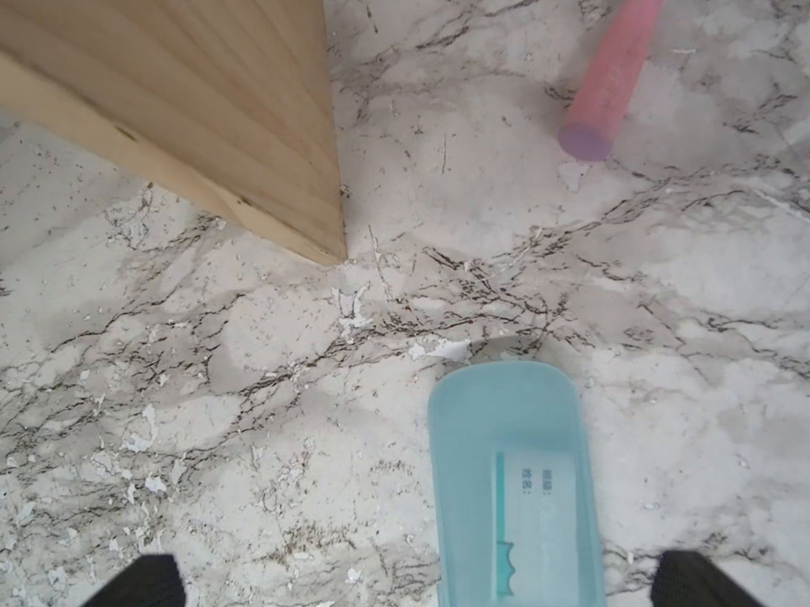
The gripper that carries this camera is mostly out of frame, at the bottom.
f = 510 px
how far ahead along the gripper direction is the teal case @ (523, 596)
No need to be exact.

Measured along the approach axis, the fingertips are short of the teal case @ (523, 596) by 9 centimetres.

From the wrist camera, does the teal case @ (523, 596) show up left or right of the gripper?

The lateral correction needed for the teal case @ (523, 596) is to the right.

